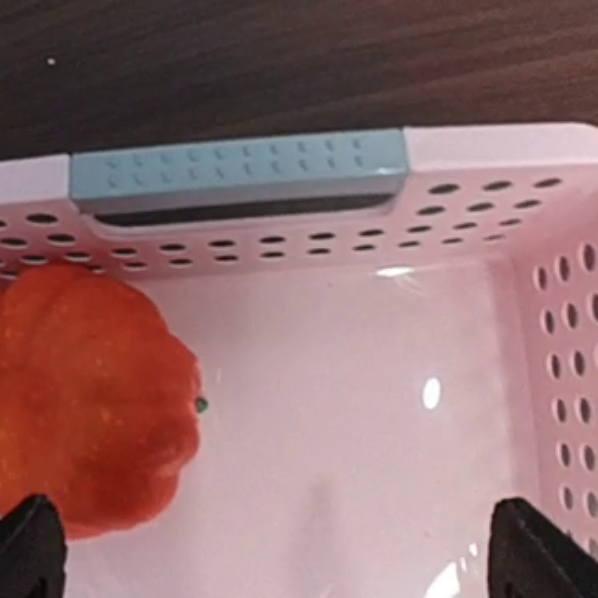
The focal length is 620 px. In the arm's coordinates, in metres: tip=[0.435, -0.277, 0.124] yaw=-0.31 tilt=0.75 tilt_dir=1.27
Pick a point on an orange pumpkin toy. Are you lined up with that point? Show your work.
Orange pumpkin toy: pixel (72, 396)
Going straight down, the gripper lands at: (276, 478)
Gap right in the picture: about -0.050 m
Gap up in the picture: about 0.024 m
Picture right, in the arm's axes = (cos(yaw), sin(yaw)) = (cos(-0.31), sin(-0.31)) = (0.952, -0.305)
Picture up, in the arm's axes = (-sin(yaw), cos(yaw)) = (0.305, 0.952)
Move = gap right * picture right + gap up * picture up = -0.050 * (0.952, -0.305) + 0.024 * (0.305, 0.952) = (-0.040, 0.038) m
Goal = tip + move = (0.435, -0.277) + (-0.040, 0.038) = (0.395, -0.239) m
Distance to move = sqrt((-0.040)^2 + 0.038^2) = 0.055 m
Lined up (within 0.02 m)? 0.055 >= 0.02, so no
